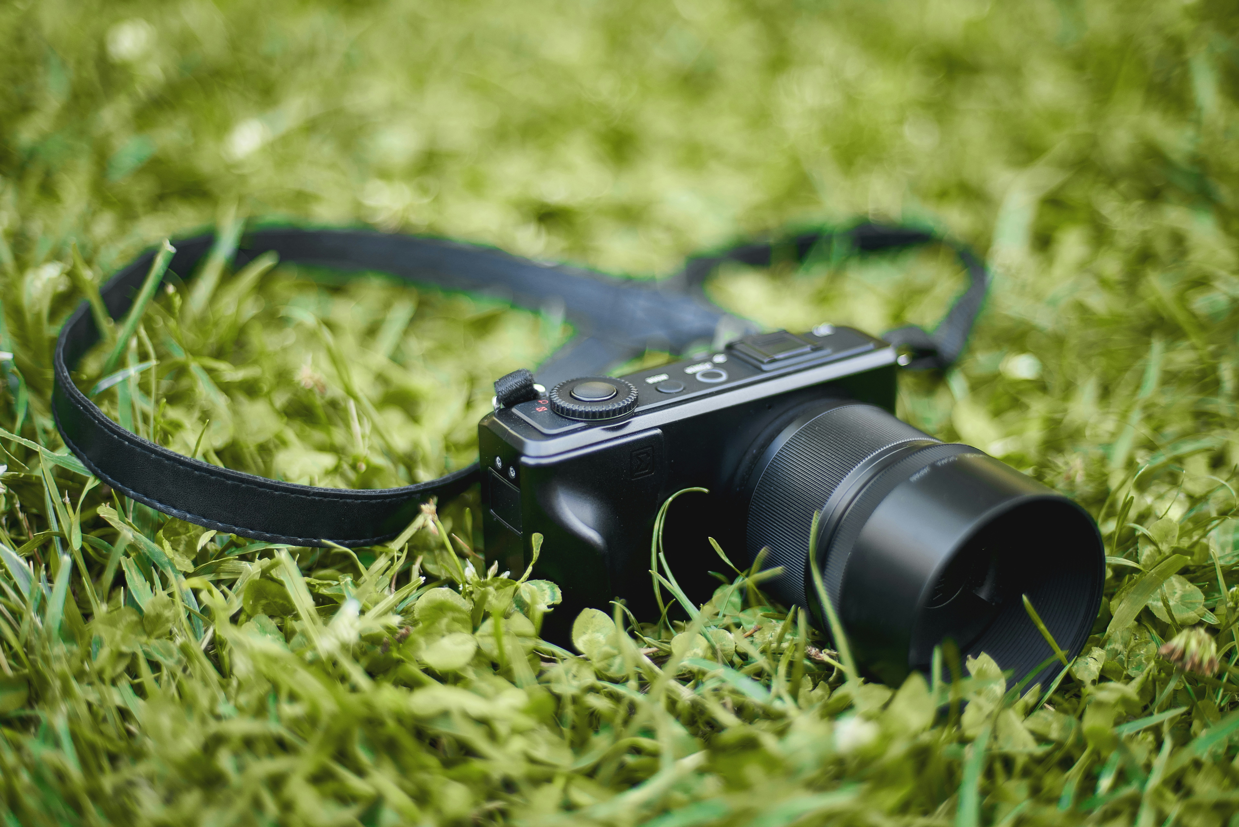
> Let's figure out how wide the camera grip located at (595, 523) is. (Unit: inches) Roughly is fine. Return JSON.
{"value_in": 1}
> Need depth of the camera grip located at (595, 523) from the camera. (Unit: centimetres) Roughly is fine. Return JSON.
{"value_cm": 25}
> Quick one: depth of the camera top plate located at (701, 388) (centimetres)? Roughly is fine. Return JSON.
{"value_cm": 27}
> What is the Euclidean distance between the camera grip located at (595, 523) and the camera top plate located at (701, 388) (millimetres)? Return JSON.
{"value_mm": 43}
